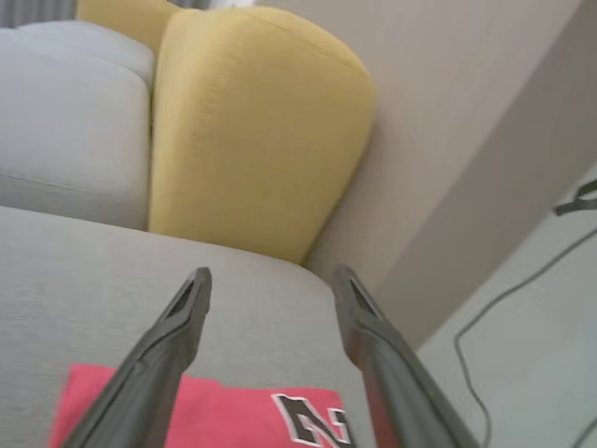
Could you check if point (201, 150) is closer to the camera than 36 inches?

Yes.

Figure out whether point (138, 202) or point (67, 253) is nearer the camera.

Point (67, 253).

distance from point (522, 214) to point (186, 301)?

22.3 inches.

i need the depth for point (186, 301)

3.5 inches.

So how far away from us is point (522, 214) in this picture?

19.9 inches.

